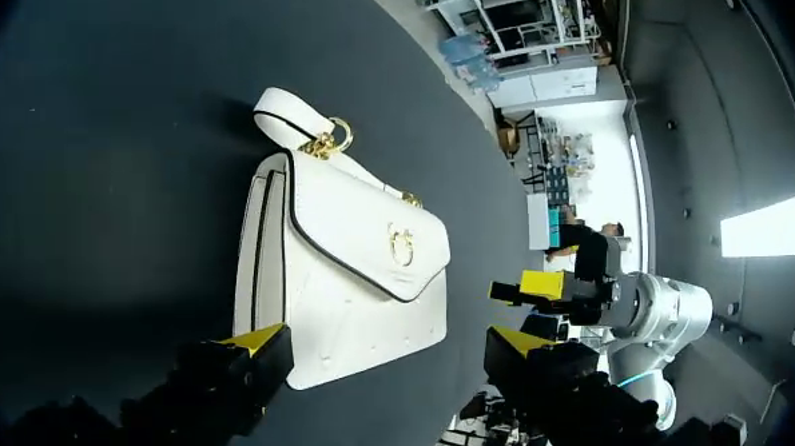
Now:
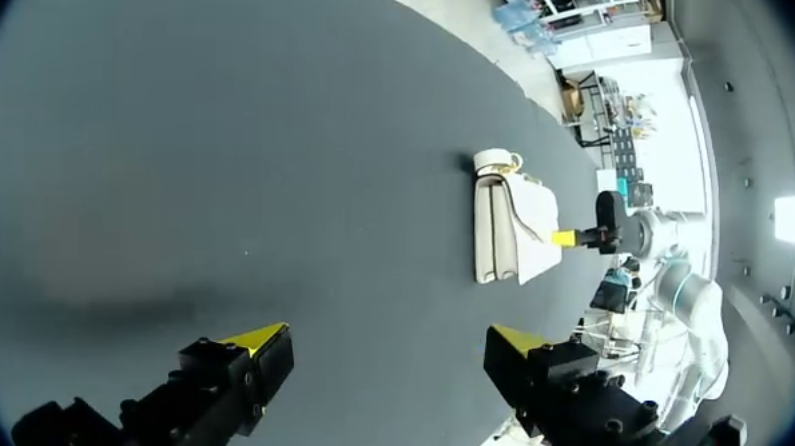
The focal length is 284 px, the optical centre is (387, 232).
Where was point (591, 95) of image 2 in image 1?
[528, 134]
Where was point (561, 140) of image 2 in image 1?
[488, 146]
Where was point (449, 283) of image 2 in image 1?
hidden
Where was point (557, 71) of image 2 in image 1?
[496, 109]
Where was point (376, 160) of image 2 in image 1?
[212, 56]
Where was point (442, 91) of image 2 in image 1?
[331, 26]
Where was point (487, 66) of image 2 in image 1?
[400, 32]
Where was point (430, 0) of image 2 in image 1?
hidden
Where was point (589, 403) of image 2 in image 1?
on the gripper
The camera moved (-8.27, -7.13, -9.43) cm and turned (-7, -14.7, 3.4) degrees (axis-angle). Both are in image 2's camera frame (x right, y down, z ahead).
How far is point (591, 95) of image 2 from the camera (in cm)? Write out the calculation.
Match in image 1: (528, 134)
Lens distortion: too large to triangulate
Depth: about 374.9 cm
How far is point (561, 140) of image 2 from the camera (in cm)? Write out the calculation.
Match in image 1: (488, 146)
Lens distortion: too large to triangulate
Depth: about 68.9 cm
